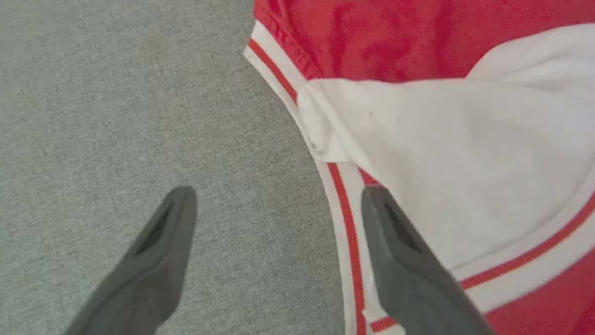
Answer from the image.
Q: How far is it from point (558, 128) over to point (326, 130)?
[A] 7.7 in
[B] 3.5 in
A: B
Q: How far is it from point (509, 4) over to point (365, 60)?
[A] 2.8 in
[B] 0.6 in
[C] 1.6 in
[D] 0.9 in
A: A
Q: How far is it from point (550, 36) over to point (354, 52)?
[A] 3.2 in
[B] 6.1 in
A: A
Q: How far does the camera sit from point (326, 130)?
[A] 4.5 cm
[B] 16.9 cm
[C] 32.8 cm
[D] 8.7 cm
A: B
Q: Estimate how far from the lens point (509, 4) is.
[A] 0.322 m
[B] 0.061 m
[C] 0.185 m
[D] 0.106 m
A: C
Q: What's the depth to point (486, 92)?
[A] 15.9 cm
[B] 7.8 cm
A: A
